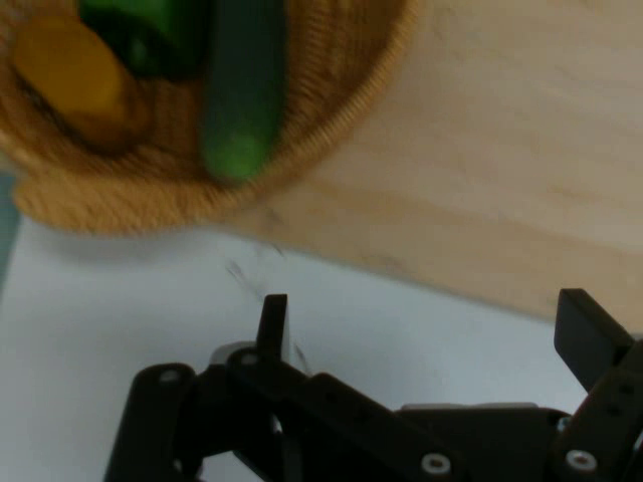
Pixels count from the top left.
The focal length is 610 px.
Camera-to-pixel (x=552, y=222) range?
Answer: 34.1 centimeters
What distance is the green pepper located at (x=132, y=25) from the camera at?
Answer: 33.4 centimeters
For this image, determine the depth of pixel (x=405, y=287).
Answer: 34.7 centimeters
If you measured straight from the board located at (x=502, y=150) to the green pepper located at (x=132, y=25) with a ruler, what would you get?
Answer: 21.9 centimeters
